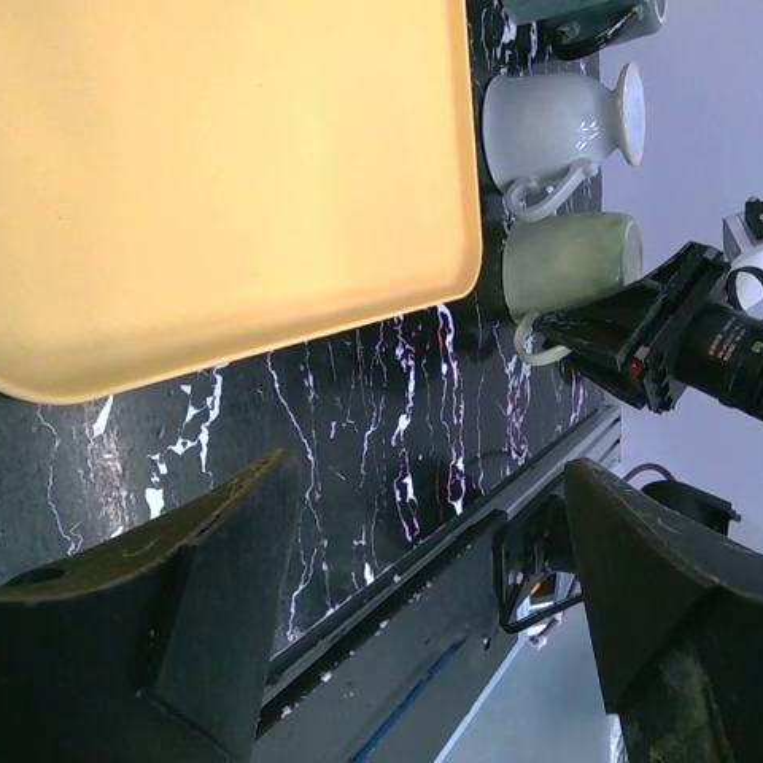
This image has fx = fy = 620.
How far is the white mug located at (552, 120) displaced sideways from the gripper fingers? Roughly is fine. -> Should be 7 centimetres to the right.
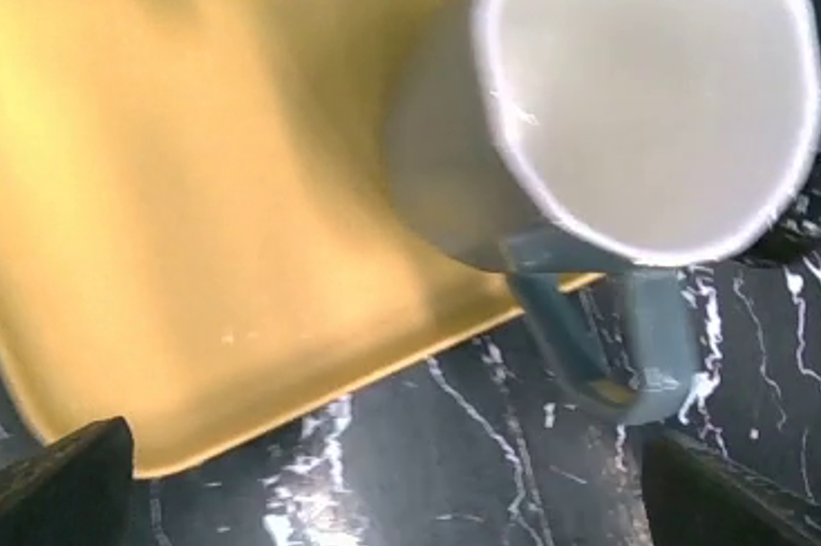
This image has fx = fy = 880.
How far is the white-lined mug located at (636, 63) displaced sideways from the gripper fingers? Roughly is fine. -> Should be 5 centimetres to the right.
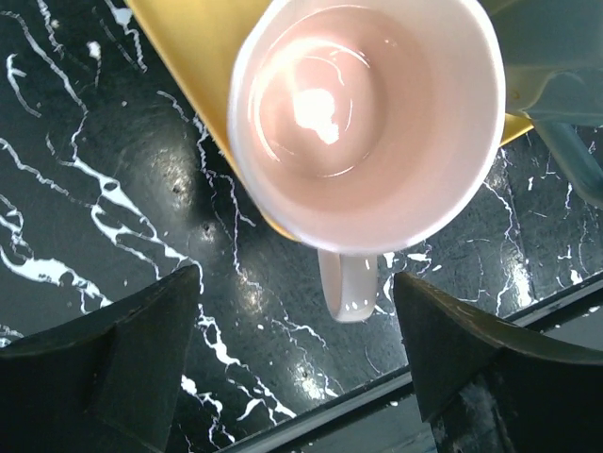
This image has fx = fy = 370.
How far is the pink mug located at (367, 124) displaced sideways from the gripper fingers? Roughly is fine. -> Should be 4 centimetres to the right.
